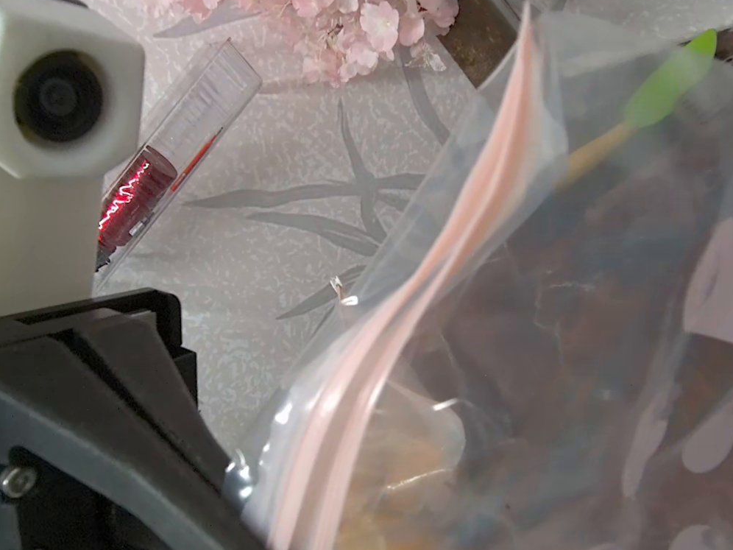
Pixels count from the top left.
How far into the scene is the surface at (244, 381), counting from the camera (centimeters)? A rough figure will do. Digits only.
72
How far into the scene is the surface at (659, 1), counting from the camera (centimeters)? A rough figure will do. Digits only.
57
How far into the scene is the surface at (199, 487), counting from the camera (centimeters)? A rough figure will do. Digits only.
10
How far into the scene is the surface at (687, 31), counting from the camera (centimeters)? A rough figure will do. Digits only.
57
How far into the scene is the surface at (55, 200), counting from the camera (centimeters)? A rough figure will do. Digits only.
12
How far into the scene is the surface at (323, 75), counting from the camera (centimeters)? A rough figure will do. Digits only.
61
